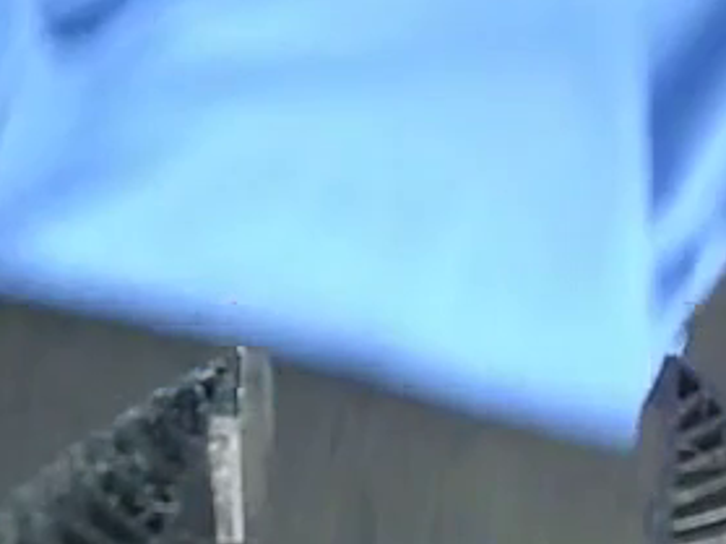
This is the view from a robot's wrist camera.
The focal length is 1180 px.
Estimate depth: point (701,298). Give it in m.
Point (701,298) sits about 0.236 meters away.
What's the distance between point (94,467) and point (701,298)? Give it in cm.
About 15.8 centimeters.
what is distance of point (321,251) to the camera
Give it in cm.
Roughly 22.9 centimeters from the viewpoint.
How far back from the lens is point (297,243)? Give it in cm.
I'd say 22.9 centimeters.
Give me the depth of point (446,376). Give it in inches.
9.4 inches, roughly.
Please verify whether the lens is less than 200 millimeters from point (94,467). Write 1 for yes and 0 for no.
1
